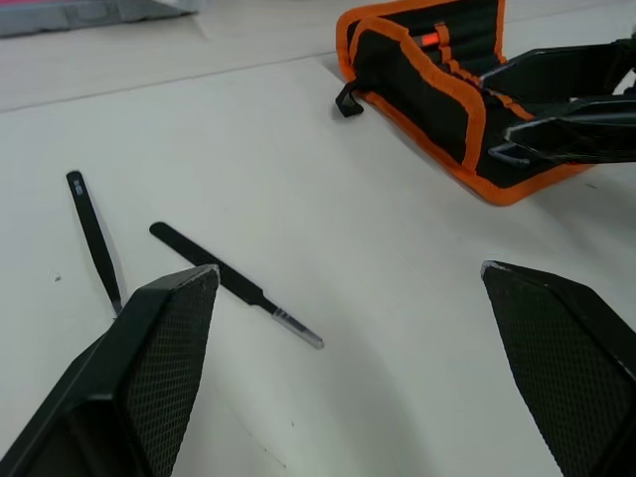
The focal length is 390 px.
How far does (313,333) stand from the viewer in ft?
0.590

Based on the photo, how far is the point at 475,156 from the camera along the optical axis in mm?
240

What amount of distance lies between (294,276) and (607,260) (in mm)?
176

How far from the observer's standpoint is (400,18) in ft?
0.957

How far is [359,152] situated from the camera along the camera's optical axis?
0.905ft

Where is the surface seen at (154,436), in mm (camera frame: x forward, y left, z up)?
(64, 27, -33)

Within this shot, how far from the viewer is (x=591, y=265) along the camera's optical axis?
215mm

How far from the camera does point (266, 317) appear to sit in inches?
7.25

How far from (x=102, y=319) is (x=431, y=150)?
0.224 metres

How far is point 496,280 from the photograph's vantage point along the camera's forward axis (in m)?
0.097

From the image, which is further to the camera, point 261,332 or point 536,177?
point 536,177

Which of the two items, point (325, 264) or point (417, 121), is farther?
point (417, 121)

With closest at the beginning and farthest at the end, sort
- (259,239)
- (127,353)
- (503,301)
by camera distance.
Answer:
(127,353)
(503,301)
(259,239)

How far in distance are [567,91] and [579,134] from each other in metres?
0.057

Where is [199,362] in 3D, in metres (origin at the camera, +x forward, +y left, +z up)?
(0.089, 0.027, -0.028)

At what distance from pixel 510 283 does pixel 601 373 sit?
30mm

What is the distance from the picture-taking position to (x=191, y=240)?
21.2 centimetres

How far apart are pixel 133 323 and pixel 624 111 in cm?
19.5

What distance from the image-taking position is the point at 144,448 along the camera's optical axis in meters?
0.060

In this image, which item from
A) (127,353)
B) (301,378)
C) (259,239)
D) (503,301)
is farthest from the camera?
(259,239)

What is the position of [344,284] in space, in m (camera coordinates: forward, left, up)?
(0.199, -0.014, -0.024)

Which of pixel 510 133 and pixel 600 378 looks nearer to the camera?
pixel 600 378

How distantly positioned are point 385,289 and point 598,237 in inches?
5.51
